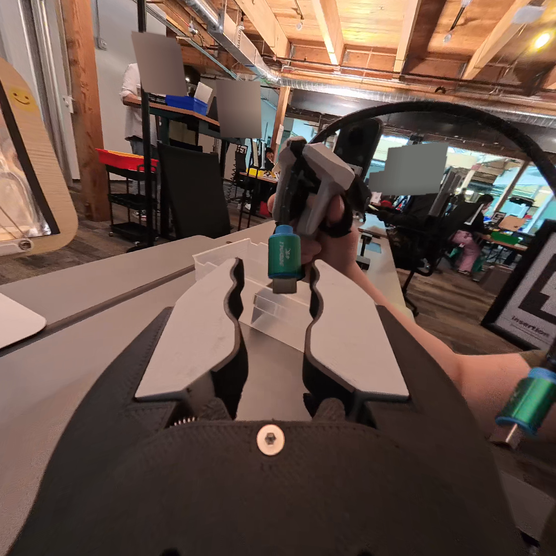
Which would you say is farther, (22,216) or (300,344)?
(300,344)

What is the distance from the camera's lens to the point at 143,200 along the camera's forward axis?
225.7 centimetres

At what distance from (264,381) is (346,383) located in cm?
31.2

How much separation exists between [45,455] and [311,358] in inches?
12.06

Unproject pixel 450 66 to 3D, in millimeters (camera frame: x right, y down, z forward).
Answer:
(3145, -3847, 4247)

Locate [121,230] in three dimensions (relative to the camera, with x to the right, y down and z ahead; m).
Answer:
(-1.521, -0.464, 2.271)

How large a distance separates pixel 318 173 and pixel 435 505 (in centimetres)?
17.4

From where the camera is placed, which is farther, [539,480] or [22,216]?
[539,480]

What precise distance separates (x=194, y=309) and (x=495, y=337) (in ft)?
10.013

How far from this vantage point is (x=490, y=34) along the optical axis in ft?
11.626

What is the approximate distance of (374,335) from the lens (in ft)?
0.261

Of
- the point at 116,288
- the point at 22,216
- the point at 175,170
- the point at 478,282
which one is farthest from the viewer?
the point at 478,282

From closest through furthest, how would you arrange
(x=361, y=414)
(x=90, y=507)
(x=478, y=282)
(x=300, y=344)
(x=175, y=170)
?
1. (x=90, y=507)
2. (x=361, y=414)
3. (x=300, y=344)
4. (x=175, y=170)
5. (x=478, y=282)

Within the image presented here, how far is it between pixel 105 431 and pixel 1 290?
0.547 metres

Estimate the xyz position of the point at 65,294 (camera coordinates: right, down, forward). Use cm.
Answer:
(-38.1, 3.0, 41.9)

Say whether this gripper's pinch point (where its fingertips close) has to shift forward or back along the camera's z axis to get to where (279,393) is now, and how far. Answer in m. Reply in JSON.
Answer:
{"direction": "forward", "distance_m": 0.191}

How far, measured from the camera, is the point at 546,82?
3809mm

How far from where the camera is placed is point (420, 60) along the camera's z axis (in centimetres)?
432.4

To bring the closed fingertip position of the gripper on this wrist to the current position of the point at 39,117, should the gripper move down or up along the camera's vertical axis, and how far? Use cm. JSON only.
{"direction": "up", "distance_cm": 19.9}

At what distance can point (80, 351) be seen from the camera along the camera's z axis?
1.062ft

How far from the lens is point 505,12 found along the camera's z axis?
10.356ft

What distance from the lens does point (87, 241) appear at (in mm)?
2164

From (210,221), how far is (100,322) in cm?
83.1

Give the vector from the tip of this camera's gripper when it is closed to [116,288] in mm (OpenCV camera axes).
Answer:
(-324, 30, 326)

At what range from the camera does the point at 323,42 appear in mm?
4701

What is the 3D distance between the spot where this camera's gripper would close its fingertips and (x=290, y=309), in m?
0.260

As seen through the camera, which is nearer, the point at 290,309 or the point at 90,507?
the point at 90,507
